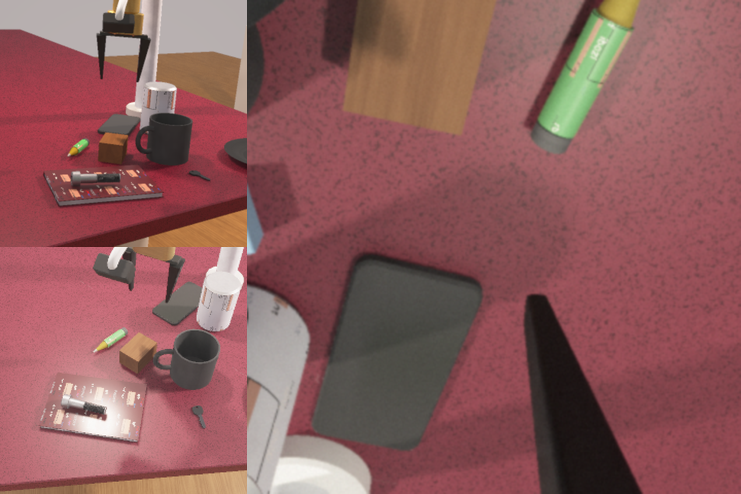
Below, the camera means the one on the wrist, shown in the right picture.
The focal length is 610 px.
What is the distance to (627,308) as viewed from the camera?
0.346m

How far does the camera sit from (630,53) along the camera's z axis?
263 millimetres

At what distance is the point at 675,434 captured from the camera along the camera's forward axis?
0.412m

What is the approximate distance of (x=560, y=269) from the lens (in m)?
0.327

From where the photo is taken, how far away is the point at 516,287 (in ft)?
1.092

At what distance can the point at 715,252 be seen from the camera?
327 millimetres

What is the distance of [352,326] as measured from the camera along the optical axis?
13.07 inches

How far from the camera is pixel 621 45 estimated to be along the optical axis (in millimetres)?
245

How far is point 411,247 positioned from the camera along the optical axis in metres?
0.314
